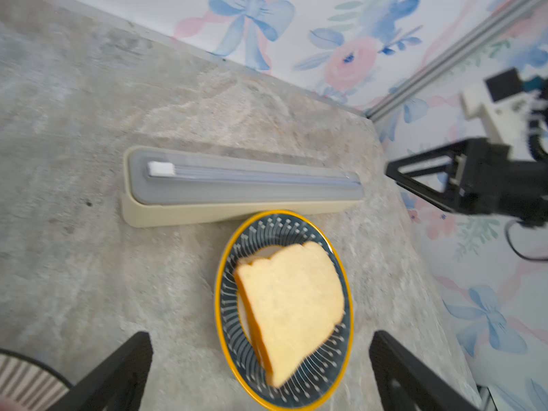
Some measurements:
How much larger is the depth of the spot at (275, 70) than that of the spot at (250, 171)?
Around 22.2 cm

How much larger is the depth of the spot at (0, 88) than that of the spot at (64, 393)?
Around 5.6 cm

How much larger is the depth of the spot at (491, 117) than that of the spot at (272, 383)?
Around 3.9 cm

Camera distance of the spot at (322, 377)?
Around 26.7 cm

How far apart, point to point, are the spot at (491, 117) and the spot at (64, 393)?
Around 42.7 cm

